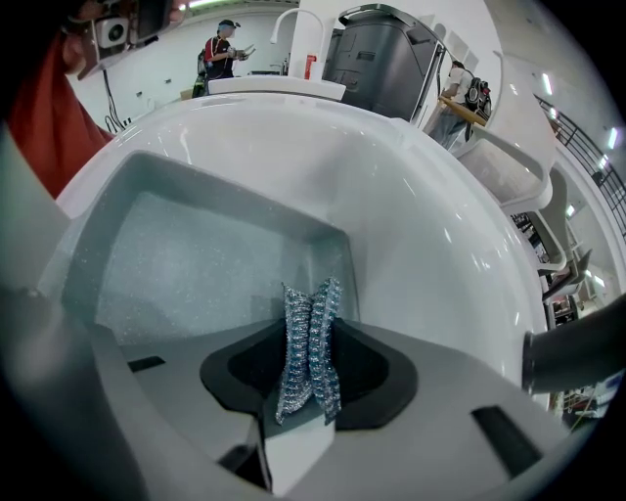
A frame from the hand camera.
How do pixel <296, 311> and pixel <270, 114> compare, which is closer to the camera?
Going with pixel <296, 311>.

From this vantage point, how far off is pixel <320, 317>?
Estimated at 92 mm.

Compute the depth of pixel <371, 116> in camera coordinates.
Roughly 168 mm.

distance from camera to pixel <362, 135>?
Roughly 136 mm from the viewpoint.

Depth reading at pixel <324, 326>?
Looks like 89 mm.

What's the depth to pixel <327, 324>?
Somewhere near 90 mm.

